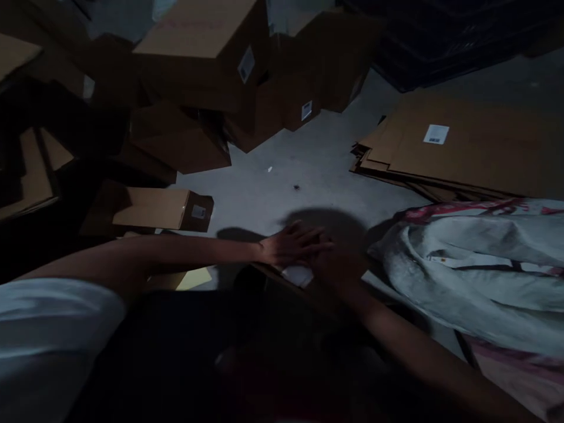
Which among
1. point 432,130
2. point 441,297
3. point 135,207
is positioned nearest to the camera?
point 441,297

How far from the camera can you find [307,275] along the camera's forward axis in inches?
16.93

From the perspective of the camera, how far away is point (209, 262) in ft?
1.00

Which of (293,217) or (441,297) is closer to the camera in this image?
(441,297)

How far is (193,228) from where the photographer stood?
0.58 metres

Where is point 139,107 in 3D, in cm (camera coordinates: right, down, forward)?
(-43.4, -41.7, 51.9)

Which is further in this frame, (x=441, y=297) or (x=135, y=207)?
(x=135, y=207)

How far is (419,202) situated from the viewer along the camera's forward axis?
64.7 cm

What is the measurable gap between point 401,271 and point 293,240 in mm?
223

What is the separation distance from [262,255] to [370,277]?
393 millimetres

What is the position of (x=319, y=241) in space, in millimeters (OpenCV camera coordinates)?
(82, 91, 429)

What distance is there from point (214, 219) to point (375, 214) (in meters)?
0.57

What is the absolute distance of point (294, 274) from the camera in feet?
1.43

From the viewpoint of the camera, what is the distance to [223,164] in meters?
0.71

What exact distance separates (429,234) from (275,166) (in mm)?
552

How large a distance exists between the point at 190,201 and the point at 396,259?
0.55 meters

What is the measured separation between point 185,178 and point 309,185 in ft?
1.68

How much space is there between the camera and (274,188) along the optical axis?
0.70 metres

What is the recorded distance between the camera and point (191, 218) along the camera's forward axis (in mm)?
560

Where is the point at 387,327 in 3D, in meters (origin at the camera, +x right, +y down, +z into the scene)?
(0.160, 0.236, 0.295)

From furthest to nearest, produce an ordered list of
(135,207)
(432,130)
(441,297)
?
1. (432,130)
2. (135,207)
3. (441,297)

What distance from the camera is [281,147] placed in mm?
751

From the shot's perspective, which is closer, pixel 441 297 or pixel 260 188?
pixel 441 297
